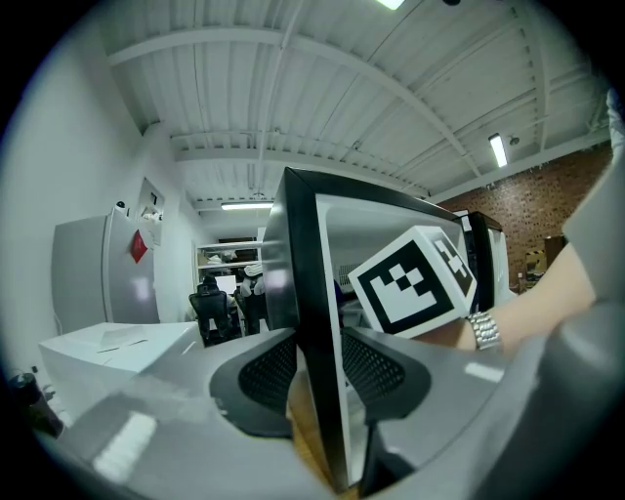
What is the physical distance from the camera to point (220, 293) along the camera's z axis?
176.0 cm

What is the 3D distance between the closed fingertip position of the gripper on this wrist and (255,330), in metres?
1.769

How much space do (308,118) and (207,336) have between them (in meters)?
3.159

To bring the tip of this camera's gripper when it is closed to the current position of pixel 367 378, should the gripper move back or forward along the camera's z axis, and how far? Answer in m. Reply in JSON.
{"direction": "back", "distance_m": 0.044}

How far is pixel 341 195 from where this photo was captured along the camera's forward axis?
116 mm

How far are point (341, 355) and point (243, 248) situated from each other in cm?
338.5

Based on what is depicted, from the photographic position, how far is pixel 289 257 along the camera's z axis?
10.9 centimetres

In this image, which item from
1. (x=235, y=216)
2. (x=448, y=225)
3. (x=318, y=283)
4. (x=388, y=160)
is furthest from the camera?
(x=235, y=216)

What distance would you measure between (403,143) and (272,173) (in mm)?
2272

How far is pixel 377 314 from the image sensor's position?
0.325 feet

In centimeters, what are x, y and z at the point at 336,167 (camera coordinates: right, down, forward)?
(31.8, -146.7, 227.0)

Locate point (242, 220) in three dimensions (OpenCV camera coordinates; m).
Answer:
(-1.839, -0.832, 3.341)

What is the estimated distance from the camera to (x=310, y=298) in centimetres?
10.8

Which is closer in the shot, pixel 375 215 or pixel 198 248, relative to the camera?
pixel 375 215

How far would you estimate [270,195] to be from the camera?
10.369 ft

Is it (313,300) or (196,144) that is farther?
(196,144)

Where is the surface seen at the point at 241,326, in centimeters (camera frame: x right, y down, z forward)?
(-121.4, 116.5, 206.7)

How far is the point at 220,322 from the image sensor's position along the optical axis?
1735 millimetres

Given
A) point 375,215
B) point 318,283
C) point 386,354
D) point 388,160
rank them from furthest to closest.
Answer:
point 388,160, point 375,215, point 318,283, point 386,354

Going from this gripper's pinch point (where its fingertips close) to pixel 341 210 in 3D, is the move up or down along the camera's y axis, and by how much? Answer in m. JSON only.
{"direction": "up", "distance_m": 0.090}

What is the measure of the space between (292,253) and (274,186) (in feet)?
10.376

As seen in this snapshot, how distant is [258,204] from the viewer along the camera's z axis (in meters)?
2.668

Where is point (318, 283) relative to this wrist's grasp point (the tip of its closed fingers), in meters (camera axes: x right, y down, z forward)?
(-0.007, -0.033, -0.012)

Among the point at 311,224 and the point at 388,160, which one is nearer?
the point at 311,224

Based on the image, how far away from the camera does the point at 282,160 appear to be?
193.8cm

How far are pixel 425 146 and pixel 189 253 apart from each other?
467.4 cm

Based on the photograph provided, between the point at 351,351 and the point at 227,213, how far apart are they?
155.48 inches
